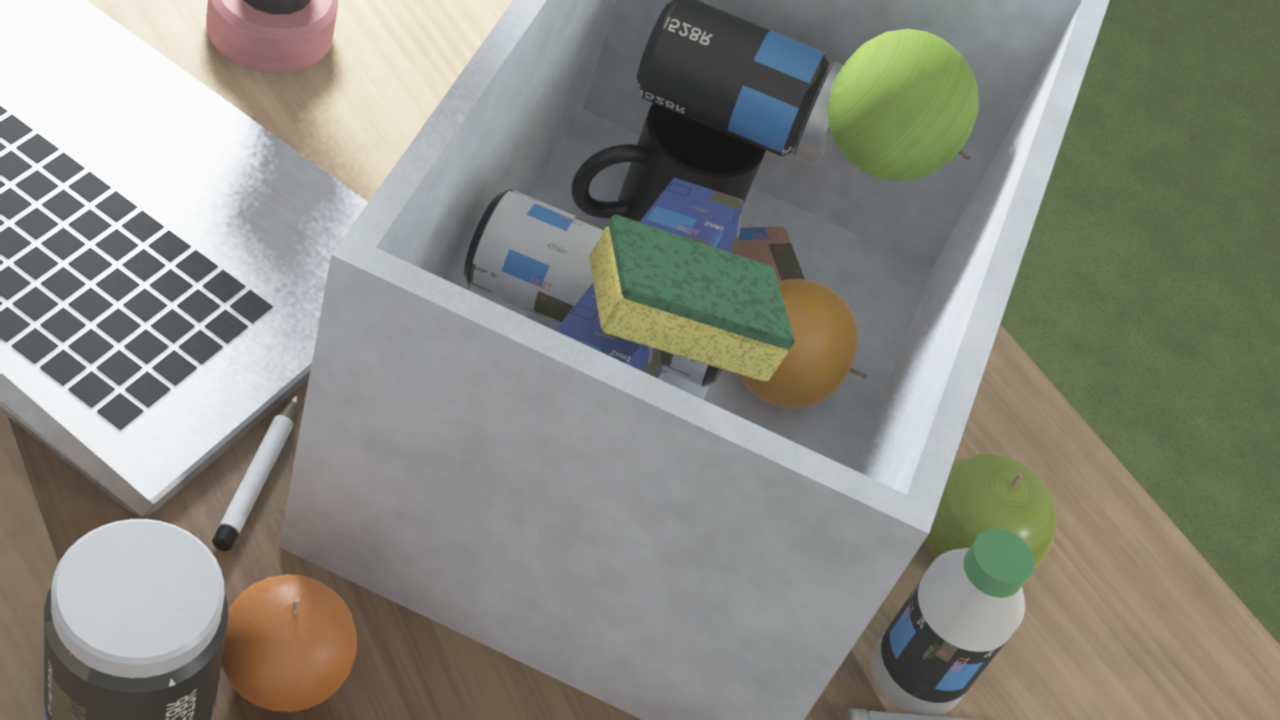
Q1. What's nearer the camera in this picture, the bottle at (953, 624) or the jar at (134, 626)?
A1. The jar.

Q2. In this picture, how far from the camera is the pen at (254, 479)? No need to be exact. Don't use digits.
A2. Ninety-two centimetres.

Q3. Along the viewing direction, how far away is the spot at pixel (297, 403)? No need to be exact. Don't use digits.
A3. Ninety-six centimetres.

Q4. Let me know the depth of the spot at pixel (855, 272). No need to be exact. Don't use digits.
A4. One hundred twelve centimetres.

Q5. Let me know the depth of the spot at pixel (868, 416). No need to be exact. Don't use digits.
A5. One hundred five centimetres.

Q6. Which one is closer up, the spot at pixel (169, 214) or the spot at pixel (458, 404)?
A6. The spot at pixel (458, 404).

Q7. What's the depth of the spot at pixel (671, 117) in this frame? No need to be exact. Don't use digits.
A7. One hundred seven centimetres.

